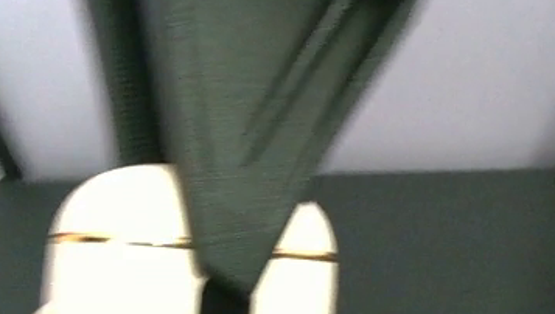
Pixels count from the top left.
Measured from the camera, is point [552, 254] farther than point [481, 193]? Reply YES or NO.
NO.
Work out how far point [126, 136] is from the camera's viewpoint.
13.2cm.
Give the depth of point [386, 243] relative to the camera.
64.1cm.
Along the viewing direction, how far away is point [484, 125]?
74.4cm.
